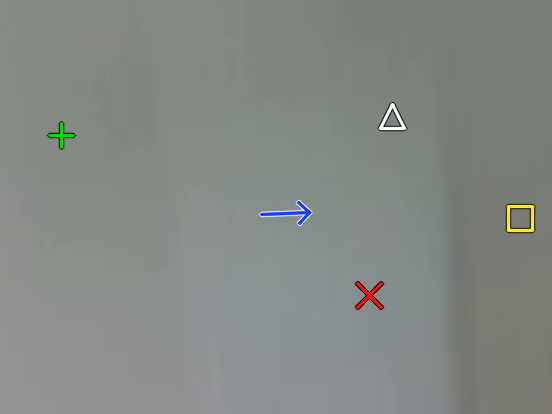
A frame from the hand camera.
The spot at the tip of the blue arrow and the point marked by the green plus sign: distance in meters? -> Estimated: 0.049 meters.
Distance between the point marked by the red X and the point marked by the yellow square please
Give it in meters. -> That's roughly 0.037 meters.
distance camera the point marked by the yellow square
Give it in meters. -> It's about 0.234 meters away.
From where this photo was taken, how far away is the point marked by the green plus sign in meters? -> Looks like 0.193 meters.
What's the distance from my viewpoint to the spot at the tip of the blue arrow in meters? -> Looks like 0.214 meters.
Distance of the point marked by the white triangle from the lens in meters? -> 0.216 meters or so.
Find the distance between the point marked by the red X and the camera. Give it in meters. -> Somewhere near 0.223 meters.
